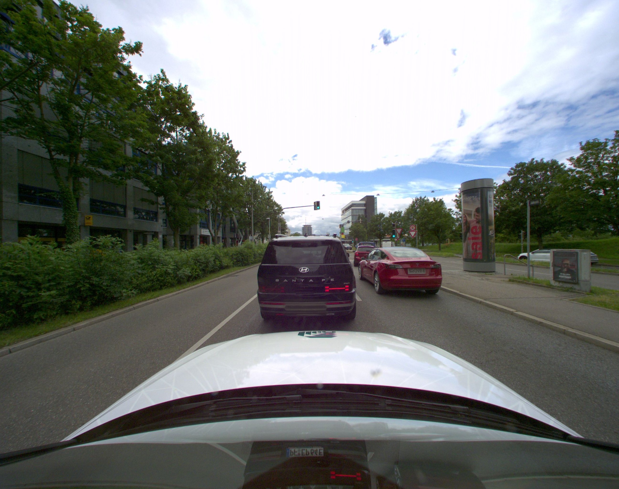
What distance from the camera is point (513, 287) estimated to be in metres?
7.28

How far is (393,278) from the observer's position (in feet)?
20.5

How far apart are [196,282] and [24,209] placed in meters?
11.0

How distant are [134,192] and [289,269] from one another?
22.5 meters

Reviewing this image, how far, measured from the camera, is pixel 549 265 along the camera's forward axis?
7172 mm

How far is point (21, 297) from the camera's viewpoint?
4.41m

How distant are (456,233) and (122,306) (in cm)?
2449

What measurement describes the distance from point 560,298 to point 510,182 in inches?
1404

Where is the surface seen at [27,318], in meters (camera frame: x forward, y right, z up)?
(4.56, -5.63, -1.47)

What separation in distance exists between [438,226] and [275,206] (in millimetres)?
35539

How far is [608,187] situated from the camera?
19985 millimetres

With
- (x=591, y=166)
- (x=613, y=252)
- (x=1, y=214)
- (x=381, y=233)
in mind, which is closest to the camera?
(x=1, y=214)

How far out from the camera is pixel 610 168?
20732mm

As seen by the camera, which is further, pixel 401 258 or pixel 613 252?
pixel 613 252

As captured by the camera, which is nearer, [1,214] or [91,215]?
[1,214]

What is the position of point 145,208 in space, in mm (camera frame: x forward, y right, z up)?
(21288, -15438, 3169)

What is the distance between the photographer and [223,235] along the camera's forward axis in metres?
40.6

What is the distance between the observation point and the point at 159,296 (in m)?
7.39

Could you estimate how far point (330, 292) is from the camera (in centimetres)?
388

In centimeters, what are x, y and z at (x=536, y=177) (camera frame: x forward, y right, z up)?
(3051, 2936, 859)

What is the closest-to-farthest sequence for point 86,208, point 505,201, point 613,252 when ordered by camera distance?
1. point 86,208
2. point 613,252
3. point 505,201

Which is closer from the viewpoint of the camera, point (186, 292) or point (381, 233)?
point (186, 292)

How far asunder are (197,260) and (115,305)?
16.4 feet
